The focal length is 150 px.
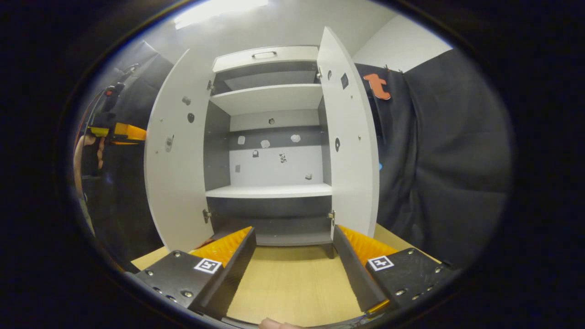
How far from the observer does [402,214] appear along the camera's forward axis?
77.2 cm

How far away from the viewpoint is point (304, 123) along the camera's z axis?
2.334ft

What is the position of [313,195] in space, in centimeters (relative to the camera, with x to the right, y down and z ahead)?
(6.4, 10.0, 46.2)

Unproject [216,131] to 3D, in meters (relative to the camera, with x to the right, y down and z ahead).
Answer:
(-0.341, -0.183, 0.571)

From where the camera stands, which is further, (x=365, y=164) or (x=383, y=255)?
(x=365, y=164)

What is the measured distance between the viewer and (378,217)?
79.7cm

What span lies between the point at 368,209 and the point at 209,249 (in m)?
0.238

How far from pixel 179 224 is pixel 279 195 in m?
0.353

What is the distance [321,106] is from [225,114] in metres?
0.470

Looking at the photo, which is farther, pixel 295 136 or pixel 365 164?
pixel 295 136

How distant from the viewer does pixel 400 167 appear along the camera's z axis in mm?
748

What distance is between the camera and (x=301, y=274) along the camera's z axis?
38.2cm

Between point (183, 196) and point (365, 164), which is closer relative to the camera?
point (365, 164)

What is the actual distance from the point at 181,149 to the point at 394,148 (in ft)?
3.456

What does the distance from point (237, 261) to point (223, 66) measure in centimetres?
75.4

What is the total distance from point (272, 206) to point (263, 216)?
85 mm

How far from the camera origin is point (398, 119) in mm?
728

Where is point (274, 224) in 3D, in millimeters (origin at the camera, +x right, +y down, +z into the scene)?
(-89, 300, 636)

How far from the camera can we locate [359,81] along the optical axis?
21.3 cm

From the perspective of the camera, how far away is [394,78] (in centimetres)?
69.5

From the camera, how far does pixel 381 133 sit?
748 millimetres

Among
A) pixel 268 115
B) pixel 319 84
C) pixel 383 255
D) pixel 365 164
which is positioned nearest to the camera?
pixel 383 255

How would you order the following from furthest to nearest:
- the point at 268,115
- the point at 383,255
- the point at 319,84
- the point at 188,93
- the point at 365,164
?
the point at 268,115
the point at 319,84
the point at 188,93
the point at 365,164
the point at 383,255
